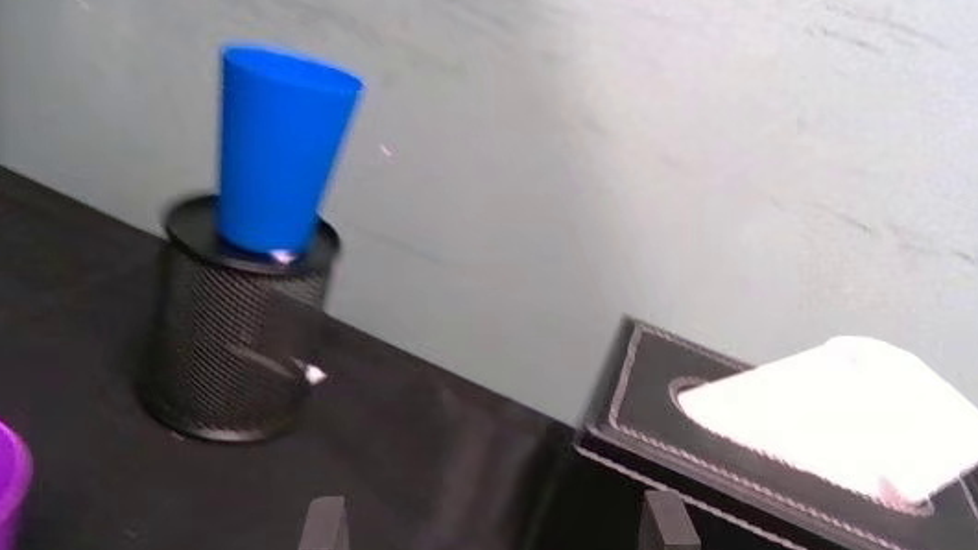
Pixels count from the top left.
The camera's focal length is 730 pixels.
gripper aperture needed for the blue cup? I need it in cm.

Roughly 4.9 cm

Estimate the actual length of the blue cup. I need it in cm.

Roughly 9.4 cm

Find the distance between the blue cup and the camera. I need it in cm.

Roughly 29.5 cm

